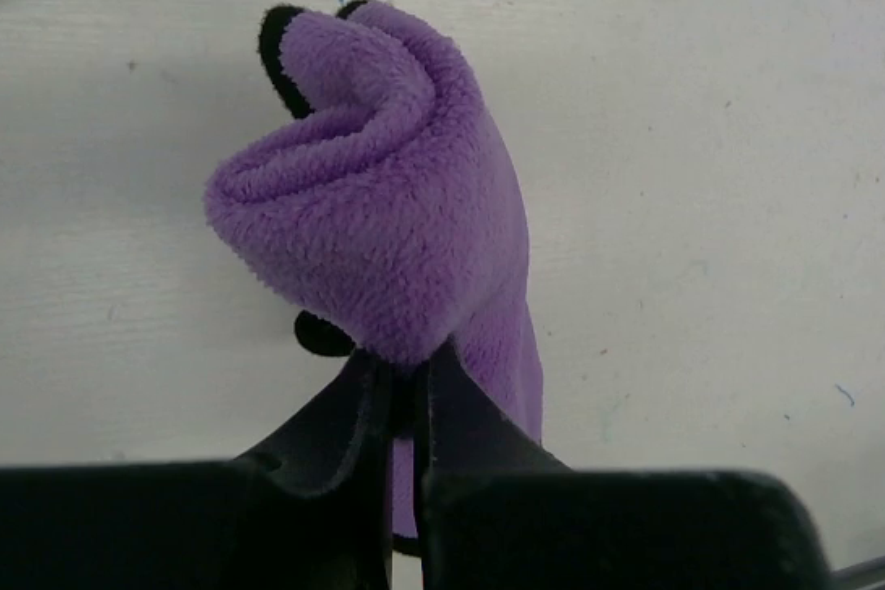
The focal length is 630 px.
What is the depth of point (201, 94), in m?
0.229
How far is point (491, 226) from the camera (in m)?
0.108
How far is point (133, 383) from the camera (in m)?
0.245
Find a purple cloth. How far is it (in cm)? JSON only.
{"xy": [373, 209], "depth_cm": 9.3}
